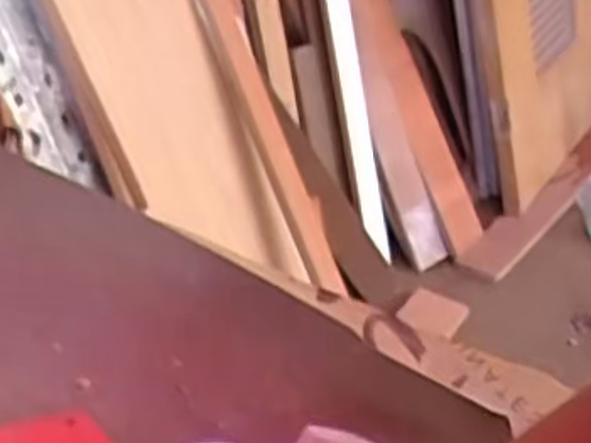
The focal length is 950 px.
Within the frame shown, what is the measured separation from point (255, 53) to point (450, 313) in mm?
746

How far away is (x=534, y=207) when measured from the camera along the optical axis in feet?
7.30

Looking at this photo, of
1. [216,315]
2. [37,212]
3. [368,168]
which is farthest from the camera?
[368,168]

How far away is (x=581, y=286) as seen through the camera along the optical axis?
2223mm

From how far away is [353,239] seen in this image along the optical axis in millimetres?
1991

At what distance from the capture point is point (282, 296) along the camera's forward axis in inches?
28.97

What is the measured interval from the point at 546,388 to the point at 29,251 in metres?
0.45

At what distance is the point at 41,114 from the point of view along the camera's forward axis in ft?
4.12

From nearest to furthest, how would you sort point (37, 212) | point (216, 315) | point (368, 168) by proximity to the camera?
point (216, 315)
point (37, 212)
point (368, 168)

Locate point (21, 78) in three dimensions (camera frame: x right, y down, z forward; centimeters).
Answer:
(-35.9, -18.7, 122.3)

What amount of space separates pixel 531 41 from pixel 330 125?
1.831ft

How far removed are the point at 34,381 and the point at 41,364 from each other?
17 mm

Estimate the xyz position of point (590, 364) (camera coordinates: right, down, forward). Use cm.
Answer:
(53.8, 25.9, 176.4)

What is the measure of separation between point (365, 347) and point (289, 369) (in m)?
0.07

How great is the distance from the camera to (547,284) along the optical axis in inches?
84.99

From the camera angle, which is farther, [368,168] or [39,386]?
[368,168]

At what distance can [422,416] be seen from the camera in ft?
2.21

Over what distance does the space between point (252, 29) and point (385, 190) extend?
557mm

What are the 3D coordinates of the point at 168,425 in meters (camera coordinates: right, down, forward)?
(-0.099, 0.158, 0.748)

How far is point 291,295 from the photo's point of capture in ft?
2.40

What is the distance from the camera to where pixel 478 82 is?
221.0 cm
